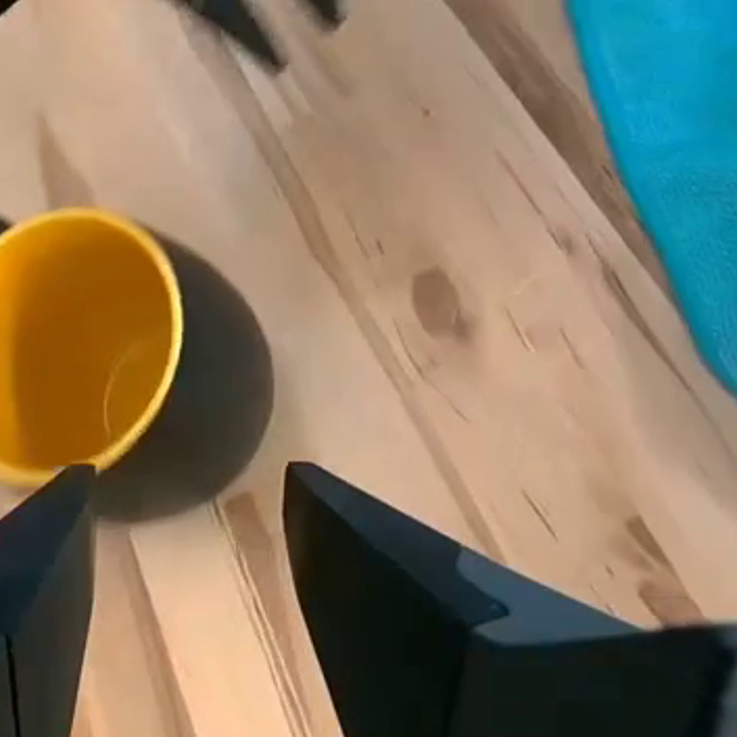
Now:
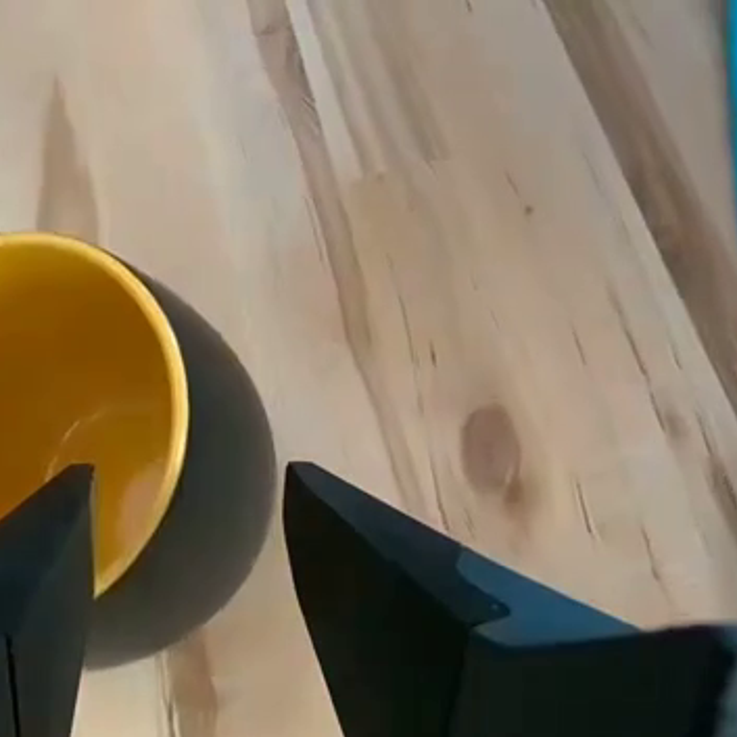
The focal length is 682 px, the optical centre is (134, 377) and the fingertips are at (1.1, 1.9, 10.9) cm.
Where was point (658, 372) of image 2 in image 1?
[550, 210]
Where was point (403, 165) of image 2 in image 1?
[326, 105]
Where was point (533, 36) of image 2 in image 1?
out of view
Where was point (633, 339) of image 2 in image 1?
[527, 191]
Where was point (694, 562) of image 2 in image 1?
[601, 341]
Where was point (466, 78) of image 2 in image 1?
[359, 25]
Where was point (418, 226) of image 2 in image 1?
[346, 150]
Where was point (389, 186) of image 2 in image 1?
[318, 124]
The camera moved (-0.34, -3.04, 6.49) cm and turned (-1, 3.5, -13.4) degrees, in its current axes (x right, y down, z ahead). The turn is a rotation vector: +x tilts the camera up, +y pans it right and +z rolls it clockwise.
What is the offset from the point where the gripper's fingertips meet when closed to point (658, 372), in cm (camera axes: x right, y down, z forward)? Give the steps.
Match in image 1: (550, 210)
Lens distortion: small
Without the rotation = (550, 210) rotated by (1, -3.5, 13.4) degrees = (524, 297)
Shift in x = 524 − 658 = -134 px
Pixels from centre = 524 − 134 = 390 px
Depth = (focal length × move right − pixels from centre × move ahead) ÷ shift = (682 × (-0.34) − 390 × 6.49) ÷ (-134) = (-231.88 − 2531.1) ÷ (-134) = -2762.98 ÷ (-134) = 20.6 cm
Right of the camera ≈ 16.0 cm
Down from the camera ≈ -0.2 cm
From the fingertips = (right, down, depth) − fingertips = (16.0, -0.2, 20.6) − (1.1, 1.9, 10.9) = (14.9, -2.1, 9.7) cm
If I closed now, would that point be between the fingertips? no
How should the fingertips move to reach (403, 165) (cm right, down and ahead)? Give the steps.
Match in image 1: (326, 105)
Lens distortion: small
Without the rotation = (326, 105) rotated by (1, -3.5, 13.4) degrees = (341, 143)
Shift in x = 341 − 403 = -62 px
Pixels from centre = 341 − 134 = 207 px
Depth = (focal length × move right − pixels from centre × move ahead) ÷ shift = (682 × (-0.34) − 207 × 6.49) ÷ (-62) = (-231.88 − 1343.43) ÷ (-62) = -1575.31 ÷ (-62) = 25.4 cm
Right of the camera = (x − centre x) × depth ÷ focal length = (403 − 134) × 25.4 ÷ 682 = 10.0 cm
Down from the camera = (y − centre y) × depth ÷ focal length = (165 − 377) × 25.4 ÷ 682 = -7.9 cm
From the fingertips = (right, down, depth) − fingertips = (10.0, -7.9, 25.4) − (1.1, 1.9, 10.9) = (8.9, -9.8, 14.5) cm
If I closed now, would that point be between the fingertips? no
